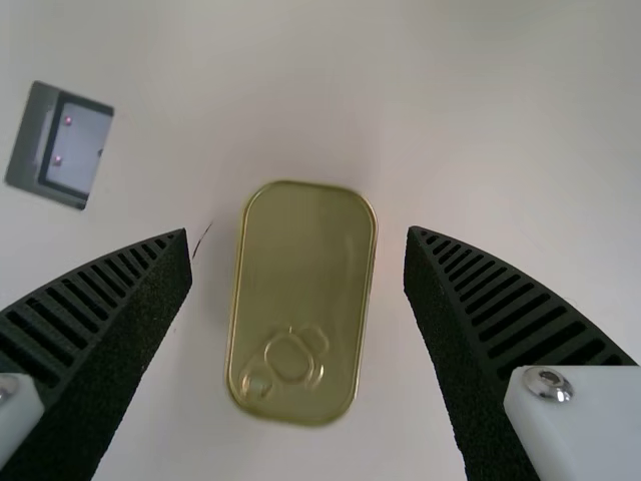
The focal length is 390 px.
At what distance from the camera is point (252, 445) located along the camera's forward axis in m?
0.212

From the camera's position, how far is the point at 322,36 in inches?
7.93

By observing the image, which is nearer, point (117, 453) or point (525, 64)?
point (525, 64)

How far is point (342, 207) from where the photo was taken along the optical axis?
20.3cm

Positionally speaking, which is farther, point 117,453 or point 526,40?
point 117,453

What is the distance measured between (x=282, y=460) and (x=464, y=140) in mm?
196

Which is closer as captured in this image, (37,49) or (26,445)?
(26,445)

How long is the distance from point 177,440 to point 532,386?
0.208 m

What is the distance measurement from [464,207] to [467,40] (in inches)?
3.34

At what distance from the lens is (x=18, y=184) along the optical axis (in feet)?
0.706

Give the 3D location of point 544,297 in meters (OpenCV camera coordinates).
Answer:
(0.054, 0.015, 0.093)

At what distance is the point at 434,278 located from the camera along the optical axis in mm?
108

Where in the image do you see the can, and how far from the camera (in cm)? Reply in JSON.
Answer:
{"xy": [303, 301], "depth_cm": 20.5}

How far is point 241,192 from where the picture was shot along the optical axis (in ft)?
0.679

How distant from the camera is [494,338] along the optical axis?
0.083 metres

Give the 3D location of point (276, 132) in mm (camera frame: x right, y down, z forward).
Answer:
(-23, -53, 205)

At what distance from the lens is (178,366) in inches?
8.39

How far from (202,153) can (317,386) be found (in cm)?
13.7
